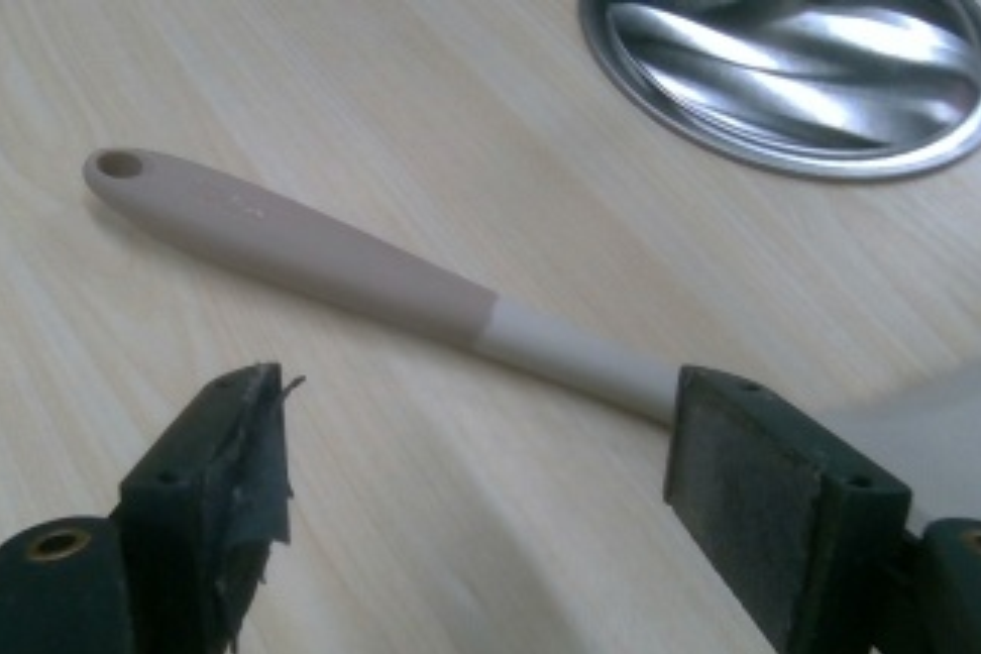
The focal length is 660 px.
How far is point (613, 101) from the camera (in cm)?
21.4
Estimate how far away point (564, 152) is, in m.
0.203
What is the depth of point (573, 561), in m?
0.147
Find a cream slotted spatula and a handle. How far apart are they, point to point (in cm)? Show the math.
Cream slotted spatula: at (958, 434), depth ≈ 16.3 cm
Handle: at (210, 213), depth ≈ 17.0 cm
Difference in the image plane ≈ 19.7 cm
Depth difference = 17.0 - 16.3 = 0.7 cm
Distance = sqrt(difference in the image plane^2 + depth difference^2) = sqrt(19.7^2 + 0.7^2) = 19.7 cm
